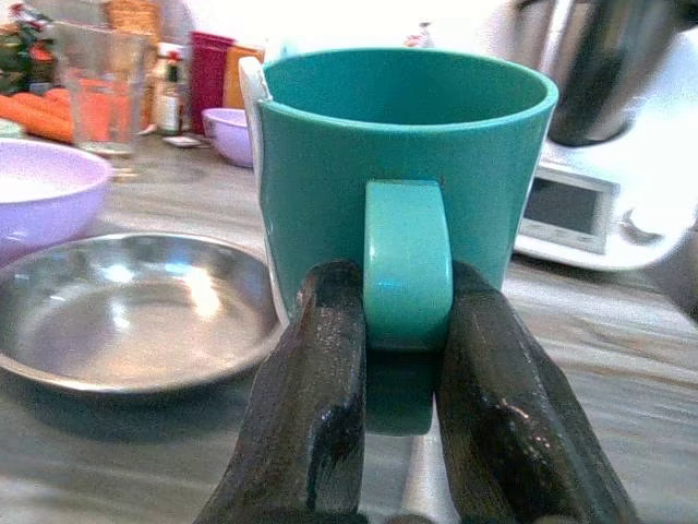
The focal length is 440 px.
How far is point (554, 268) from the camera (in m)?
0.478
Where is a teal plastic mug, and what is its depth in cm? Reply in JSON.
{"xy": [396, 155], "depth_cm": 8.6}
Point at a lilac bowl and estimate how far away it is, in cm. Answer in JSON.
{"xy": [224, 122], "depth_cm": 57.2}
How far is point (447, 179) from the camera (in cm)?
9.0
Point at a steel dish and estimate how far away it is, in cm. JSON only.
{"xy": [132, 313], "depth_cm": 26.5}
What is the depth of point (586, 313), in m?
0.389
